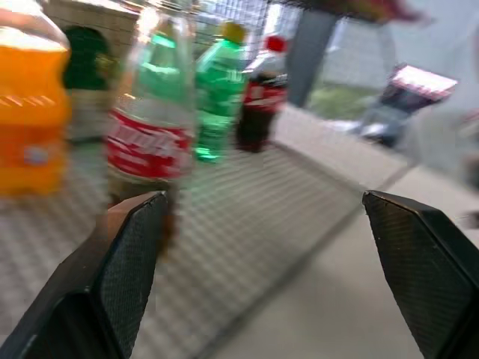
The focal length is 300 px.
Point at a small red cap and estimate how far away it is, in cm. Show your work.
Location: (275, 43)
Endpoints: (266, 43), (286, 43)
Size in pixels = 286 − 266 = 20 px
Actual size ≈ 2.7 cm
Depth = focal length × actual size / size in pixels = 300 × 2.7 / 20 = 40.5 cm
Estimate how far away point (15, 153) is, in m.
0.209
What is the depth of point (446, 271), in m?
0.063
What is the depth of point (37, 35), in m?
0.187
